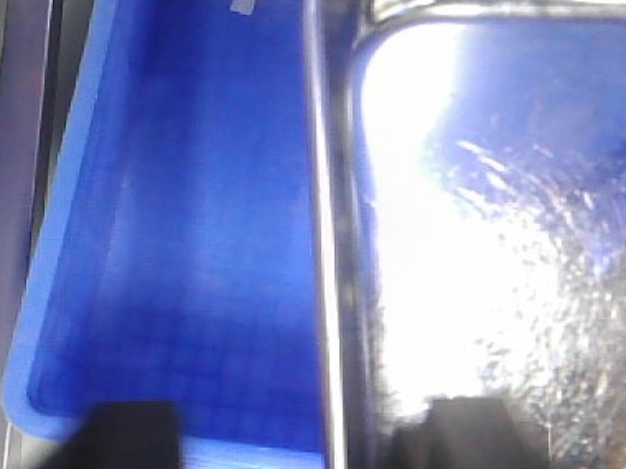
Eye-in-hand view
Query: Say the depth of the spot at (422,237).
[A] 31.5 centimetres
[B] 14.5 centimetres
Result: [B]
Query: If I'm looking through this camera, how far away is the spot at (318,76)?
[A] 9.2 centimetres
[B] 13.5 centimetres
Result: [B]
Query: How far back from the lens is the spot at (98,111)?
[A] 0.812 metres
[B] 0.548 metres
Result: [B]
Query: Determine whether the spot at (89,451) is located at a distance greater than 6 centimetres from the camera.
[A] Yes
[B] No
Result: [A]
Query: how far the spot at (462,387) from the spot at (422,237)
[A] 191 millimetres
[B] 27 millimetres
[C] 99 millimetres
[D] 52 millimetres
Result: [B]
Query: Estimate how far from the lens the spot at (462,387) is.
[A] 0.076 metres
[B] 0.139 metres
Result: [B]
